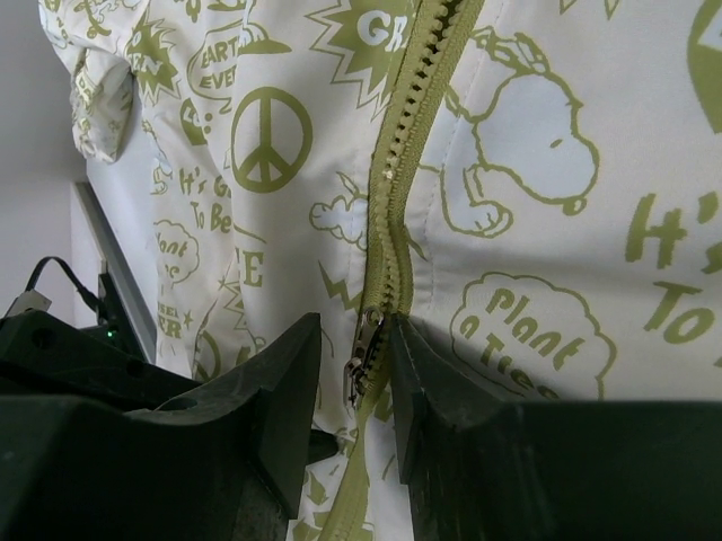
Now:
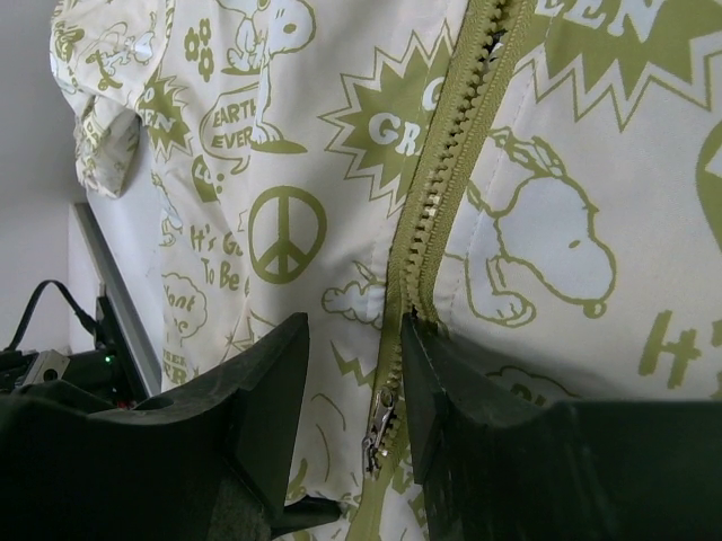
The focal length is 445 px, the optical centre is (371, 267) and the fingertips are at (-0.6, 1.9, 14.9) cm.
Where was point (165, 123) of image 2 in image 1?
[152, 66]
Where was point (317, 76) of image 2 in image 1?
out of view
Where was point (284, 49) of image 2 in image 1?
out of view
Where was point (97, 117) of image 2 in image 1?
[89, 72]
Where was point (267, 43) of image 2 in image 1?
out of view
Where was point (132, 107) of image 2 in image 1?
[121, 54]
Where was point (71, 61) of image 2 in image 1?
[60, 10]
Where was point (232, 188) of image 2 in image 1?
[221, 128]
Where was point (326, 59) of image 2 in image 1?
out of view
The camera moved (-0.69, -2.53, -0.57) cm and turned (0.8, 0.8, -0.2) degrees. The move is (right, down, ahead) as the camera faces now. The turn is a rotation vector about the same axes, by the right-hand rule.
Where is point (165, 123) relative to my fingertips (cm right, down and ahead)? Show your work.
Same point in image 1: (152, 66)
Lens distortion: small
With the camera's turn undone = (152, 66) rotated by (-0.8, -0.8, 0.2) degrees = (146, 71)
Parallax in y = 71 - 123 = -52 px
Pixels from centre = 71 - 267 = -196 px
Depth = (focal length * move down - pixels from centre * move ahead) / parallax = (445 * (-2.53) - (-196) * (-0.57)) / (-52) = (-1125.85 - 111.72) / (-52) = -1237.57 / (-52) = 23.8 cm
Right of the camera = (x - centre x) * depth / focal length = (165 - 371) * 23.8 / 445 = -11.0 cm
Down from the camera = (y - centre y) * depth / focal length = (123 - 267) * 23.8 / 445 = -7.7 cm
From the fingertips = (right, down, depth) - fingertips = (-11.0, -7.7, 23.8) - (-0.6, 1.9, 14.9) = (-10.4, -9.6, 8.9) cm
Between the fingers? no
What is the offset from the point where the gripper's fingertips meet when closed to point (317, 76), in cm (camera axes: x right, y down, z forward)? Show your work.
Same point in image 1: out of view, so can't triangulate
Estimated depth ≈ 13.9 cm
Right of the camera = (x - centre x) * depth / focal length = (317 - 371) * 13.9 / 445 = -1.7 cm
Down from the camera = (y - centre y) * depth / focal length = (76 - 267) * 13.9 / 445 = -6.0 cm
From the fingertips = (right, down, depth) - fingertips = (-1.7, -6.0, 13.9) - (-0.6, 1.9, 14.9) = (-1.1, -7.9, -1.0) cm
Between the fingers? no
